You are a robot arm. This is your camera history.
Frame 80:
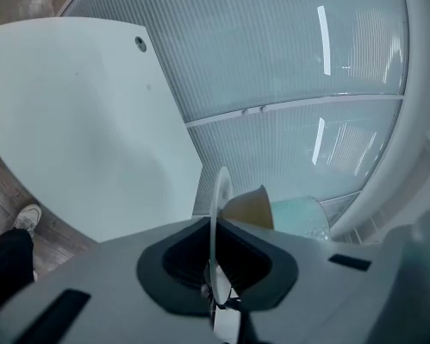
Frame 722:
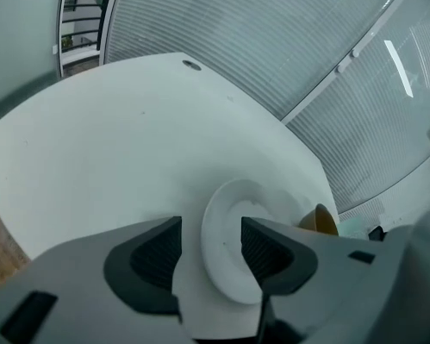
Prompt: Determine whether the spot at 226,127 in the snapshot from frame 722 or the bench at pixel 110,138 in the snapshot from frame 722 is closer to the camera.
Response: bench at pixel 110,138 in the snapshot from frame 722

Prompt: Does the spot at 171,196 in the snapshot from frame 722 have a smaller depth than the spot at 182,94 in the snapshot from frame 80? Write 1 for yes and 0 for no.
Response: 1

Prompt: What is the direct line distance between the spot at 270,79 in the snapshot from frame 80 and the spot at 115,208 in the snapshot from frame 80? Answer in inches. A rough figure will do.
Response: 31

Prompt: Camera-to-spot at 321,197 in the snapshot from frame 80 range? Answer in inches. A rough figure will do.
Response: 47

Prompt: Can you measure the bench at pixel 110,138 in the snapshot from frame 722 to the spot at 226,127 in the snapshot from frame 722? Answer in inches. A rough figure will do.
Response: 8

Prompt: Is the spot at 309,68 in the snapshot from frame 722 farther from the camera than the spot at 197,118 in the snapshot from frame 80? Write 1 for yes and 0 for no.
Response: 0

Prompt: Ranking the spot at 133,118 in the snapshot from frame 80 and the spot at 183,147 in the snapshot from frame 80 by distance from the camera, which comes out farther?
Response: spot at 183,147 in the snapshot from frame 80

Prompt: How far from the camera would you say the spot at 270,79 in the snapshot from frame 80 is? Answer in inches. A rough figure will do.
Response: 20

